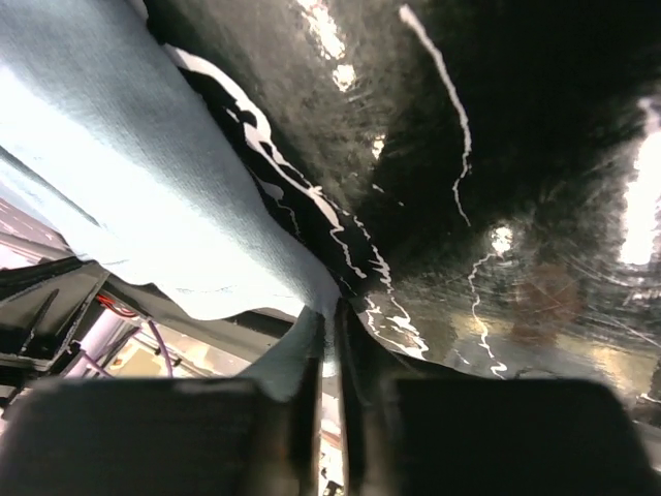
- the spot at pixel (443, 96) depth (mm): 60
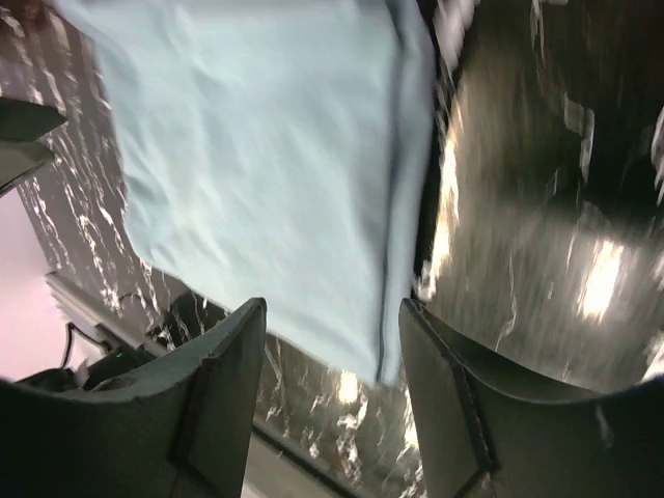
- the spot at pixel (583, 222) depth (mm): 163
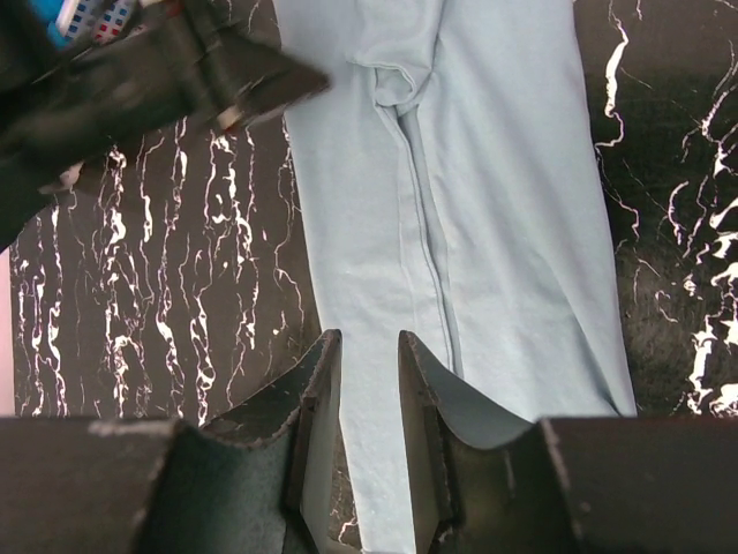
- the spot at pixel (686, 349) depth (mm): 300
